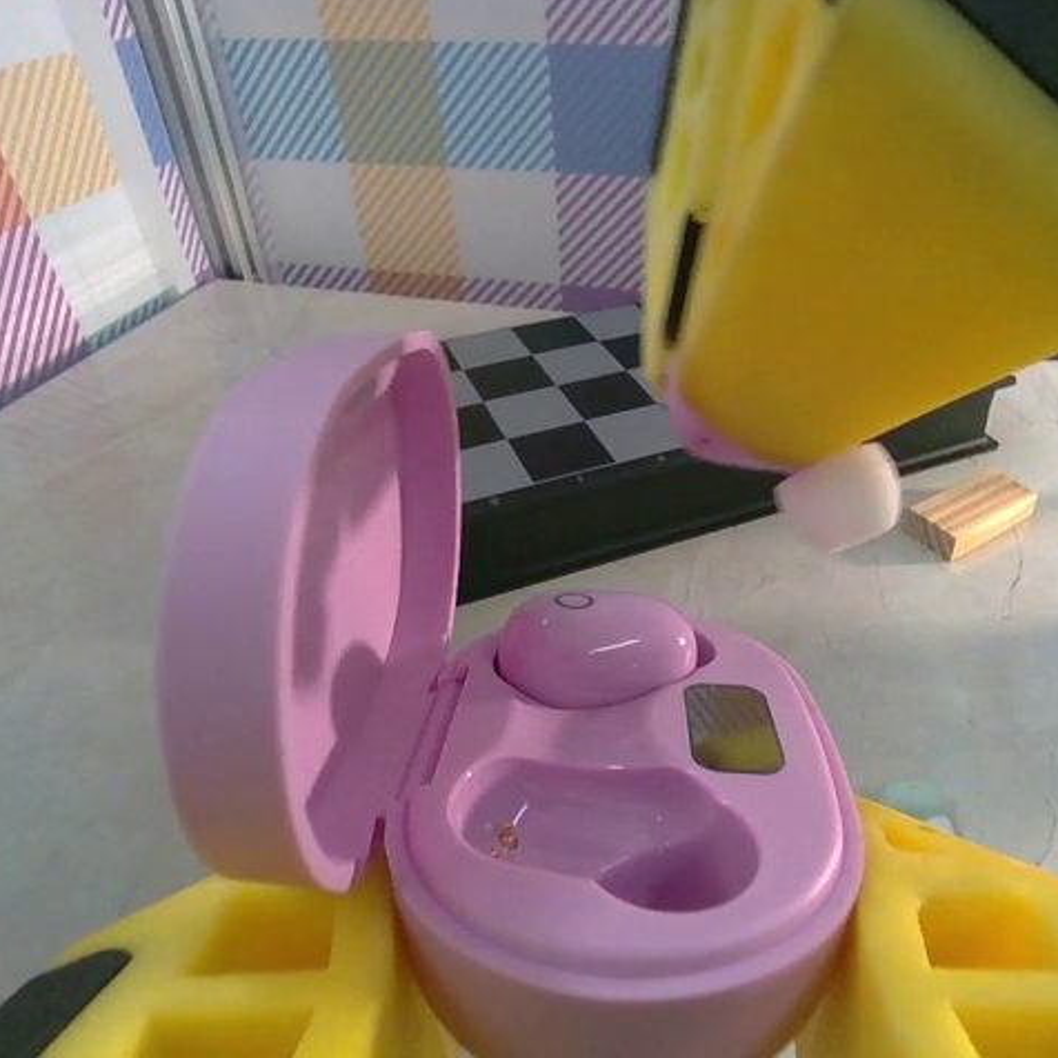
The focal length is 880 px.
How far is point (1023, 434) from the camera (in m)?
0.486
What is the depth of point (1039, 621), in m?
0.367
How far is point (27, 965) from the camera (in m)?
0.260
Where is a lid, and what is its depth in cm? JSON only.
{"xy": [310, 663], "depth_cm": 7.6}
